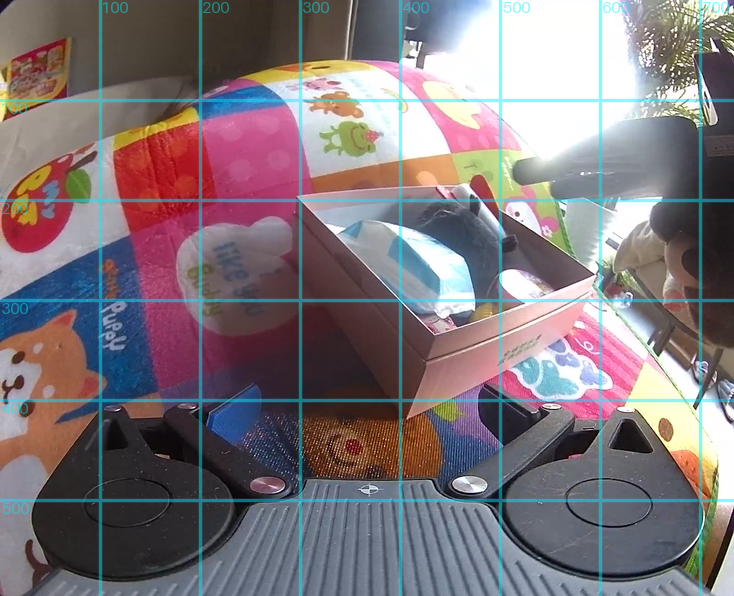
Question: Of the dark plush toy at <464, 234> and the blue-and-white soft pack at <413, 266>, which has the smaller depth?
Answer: the blue-and-white soft pack

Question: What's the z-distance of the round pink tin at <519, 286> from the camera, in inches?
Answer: approximately 10.0in

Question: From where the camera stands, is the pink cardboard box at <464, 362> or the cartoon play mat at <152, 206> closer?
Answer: the pink cardboard box

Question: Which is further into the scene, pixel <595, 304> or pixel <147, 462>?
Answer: pixel <595, 304>

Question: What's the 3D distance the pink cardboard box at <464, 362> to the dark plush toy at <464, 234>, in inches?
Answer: approximately 5.0in

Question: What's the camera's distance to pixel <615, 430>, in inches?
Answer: approximately 2.8in

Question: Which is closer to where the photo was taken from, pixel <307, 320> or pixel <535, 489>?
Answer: pixel <535, 489>

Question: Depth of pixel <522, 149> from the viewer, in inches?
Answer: approximately 20.3in

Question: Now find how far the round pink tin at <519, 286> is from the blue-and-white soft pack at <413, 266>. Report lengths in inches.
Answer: approximately 3.9in

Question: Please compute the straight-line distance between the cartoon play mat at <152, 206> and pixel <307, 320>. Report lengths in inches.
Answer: approximately 7.9in

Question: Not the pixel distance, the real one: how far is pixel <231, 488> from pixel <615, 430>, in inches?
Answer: approximately 3.9in

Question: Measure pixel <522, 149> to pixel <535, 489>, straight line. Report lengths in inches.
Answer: approximately 23.6in

